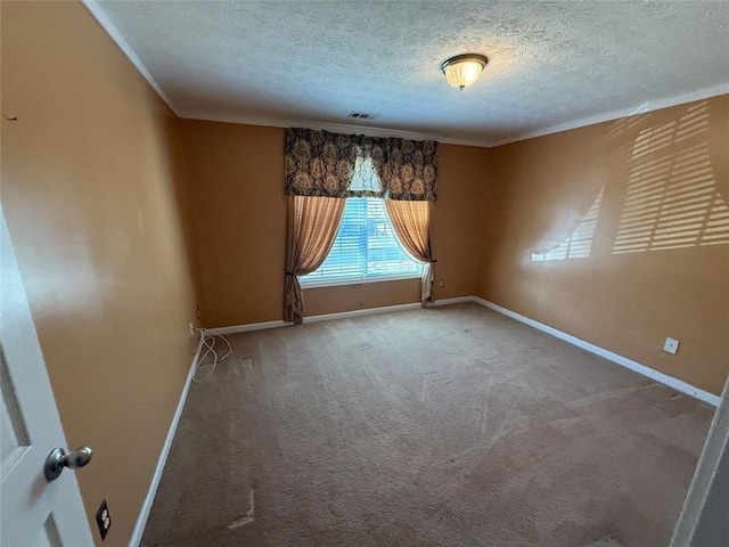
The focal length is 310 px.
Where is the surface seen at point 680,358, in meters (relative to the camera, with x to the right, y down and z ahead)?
(2.58, 0.69, 2.52)

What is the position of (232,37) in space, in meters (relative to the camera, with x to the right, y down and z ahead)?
(-0.68, -1.22, 1.60)

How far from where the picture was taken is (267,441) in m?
1.97

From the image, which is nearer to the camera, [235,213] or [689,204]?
[689,204]

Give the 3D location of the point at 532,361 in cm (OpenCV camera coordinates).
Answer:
(162, 85, 297)

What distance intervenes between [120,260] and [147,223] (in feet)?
1.66

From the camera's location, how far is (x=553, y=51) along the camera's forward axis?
5.66 ft

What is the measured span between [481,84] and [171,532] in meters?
3.19

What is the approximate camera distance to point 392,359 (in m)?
3.00

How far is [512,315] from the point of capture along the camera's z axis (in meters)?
4.11

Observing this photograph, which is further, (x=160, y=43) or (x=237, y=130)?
(x=237, y=130)

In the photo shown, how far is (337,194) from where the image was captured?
354 centimetres

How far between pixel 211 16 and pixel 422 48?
3.48 feet

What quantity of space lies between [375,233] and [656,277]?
275cm

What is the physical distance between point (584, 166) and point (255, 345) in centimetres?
382

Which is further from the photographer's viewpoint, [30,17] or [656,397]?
[656,397]

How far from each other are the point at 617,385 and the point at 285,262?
3383 mm

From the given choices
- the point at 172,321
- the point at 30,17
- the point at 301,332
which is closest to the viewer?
the point at 30,17

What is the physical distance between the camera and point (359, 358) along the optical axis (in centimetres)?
301

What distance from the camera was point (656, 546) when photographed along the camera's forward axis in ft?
4.53

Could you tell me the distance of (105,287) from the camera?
131cm

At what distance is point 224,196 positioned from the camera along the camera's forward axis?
3213mm

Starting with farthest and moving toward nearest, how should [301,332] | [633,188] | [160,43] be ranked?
[301,332], [633,188], [160,43]
